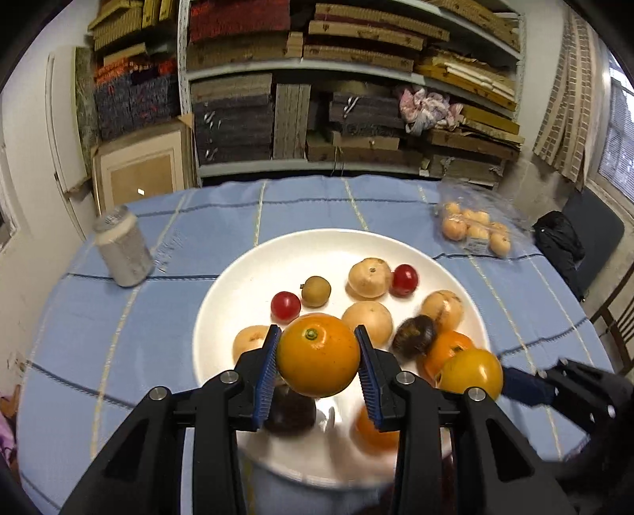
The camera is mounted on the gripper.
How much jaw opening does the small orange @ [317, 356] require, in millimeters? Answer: 34 mm.
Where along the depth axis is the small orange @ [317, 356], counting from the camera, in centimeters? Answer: 9 cm.
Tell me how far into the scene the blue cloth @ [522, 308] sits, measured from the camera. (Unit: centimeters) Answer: 25 cm.
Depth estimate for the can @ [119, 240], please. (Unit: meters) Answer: 0.21 m.
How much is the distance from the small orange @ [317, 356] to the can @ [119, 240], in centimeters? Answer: 26 cm.
